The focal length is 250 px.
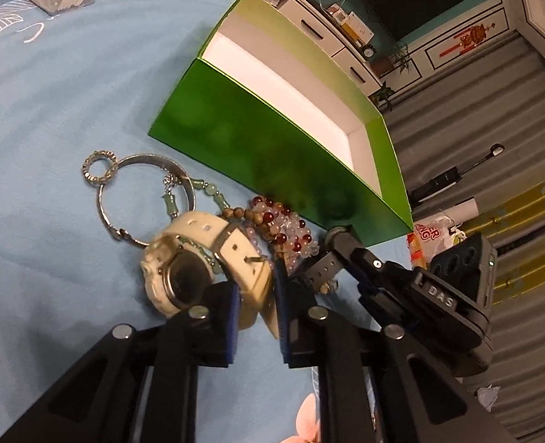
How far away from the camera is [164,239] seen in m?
0.108

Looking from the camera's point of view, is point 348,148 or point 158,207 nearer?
point 158,207

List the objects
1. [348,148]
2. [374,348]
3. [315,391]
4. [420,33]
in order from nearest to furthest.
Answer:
[374,348], [315,391], [348,148], [420,33]

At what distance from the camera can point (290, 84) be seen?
0.310 m

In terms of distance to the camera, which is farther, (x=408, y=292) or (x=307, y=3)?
(x=307, y=3)

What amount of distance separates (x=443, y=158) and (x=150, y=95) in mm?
2499

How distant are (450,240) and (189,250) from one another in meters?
1.245

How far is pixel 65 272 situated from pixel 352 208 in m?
0.217

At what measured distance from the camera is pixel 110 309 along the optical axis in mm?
103

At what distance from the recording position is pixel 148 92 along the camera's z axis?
153mm

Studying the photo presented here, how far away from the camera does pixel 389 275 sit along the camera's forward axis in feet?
0.552

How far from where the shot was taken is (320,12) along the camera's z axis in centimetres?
128.8

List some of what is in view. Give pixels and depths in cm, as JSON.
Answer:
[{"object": "white watch", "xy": [192, 269], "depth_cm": 12.2}]

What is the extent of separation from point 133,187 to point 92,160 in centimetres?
3.1

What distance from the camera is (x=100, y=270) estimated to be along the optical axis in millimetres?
106

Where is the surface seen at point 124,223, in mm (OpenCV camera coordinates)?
(-83, 3, 122)

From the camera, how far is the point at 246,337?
0.512ft

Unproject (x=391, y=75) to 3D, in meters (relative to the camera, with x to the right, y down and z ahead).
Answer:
(1.271, -1.466, 2.047)
